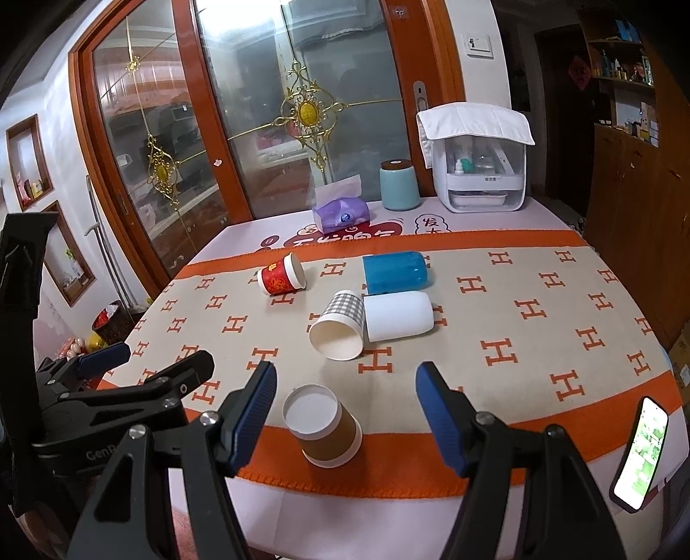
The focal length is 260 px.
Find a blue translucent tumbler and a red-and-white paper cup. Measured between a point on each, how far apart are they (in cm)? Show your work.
Blue translucent tumbler: at (389, 273), depth: about 41.6 cm
Red-and-white paper cup: at (283, 277), depth: about 47.0 cm
Gap across the image: about 18.1 cm
Depth gap = 47.0 - 41.6 = 5.4 cm
Total distance = sqrt(gap across the image^2 + depth gap^2) = sqrt(18.1^2 + 5.4^2) = 18.9 cm
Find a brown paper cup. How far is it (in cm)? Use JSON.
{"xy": [327, 432], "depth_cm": 20.9}
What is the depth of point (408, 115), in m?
0.643
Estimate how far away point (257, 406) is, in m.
0.092
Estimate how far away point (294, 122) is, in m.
0.697
